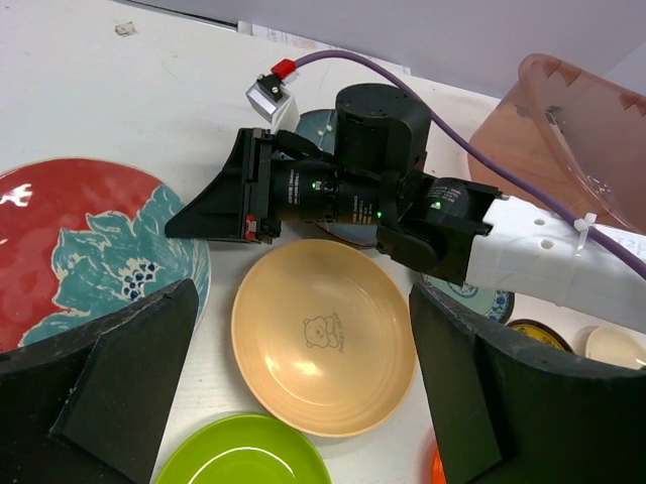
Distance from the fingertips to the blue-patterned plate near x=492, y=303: 17.4 inches.
